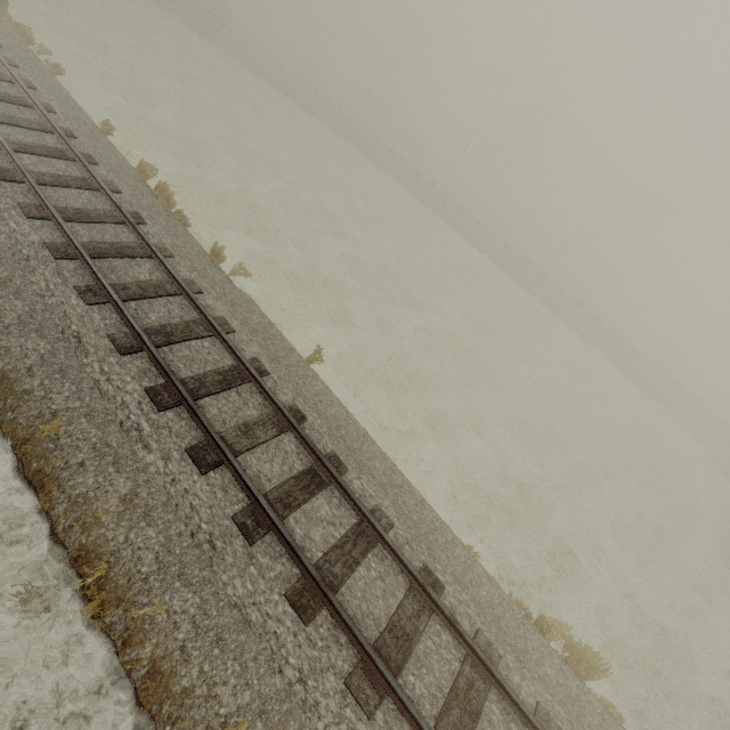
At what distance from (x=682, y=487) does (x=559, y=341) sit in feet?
37.0

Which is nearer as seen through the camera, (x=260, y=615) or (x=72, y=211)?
(x=260, y=615)

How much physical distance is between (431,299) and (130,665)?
18118mm

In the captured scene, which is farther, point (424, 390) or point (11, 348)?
point (424, 390)

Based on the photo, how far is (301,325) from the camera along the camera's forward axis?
41.0ft

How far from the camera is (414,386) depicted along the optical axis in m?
13.4

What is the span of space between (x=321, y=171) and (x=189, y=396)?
23.6 metres

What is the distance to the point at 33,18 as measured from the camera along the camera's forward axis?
1853 centimetres

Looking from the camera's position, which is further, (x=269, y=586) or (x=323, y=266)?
(x=323, y=266)

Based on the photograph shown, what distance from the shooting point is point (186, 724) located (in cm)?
438

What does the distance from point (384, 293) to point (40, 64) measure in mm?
15492

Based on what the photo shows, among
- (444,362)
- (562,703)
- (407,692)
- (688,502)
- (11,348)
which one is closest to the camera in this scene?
(407,692)

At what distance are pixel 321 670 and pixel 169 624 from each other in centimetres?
215

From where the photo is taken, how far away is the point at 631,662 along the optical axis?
30.6 feet

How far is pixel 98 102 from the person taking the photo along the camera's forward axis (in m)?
16.2

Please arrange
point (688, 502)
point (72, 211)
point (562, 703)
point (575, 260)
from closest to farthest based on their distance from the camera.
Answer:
point (562, 703), point (72, 211), point (688, 502), point (575, 260)

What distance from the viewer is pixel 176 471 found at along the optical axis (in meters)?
5.95

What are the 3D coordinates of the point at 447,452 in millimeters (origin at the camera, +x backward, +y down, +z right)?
(-11711, 2800, 2653)

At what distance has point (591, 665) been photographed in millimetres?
8203

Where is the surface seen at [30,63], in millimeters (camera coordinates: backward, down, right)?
(-13031, -10771, -11952)

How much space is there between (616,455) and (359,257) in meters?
15.9

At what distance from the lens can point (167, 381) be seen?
6.86m
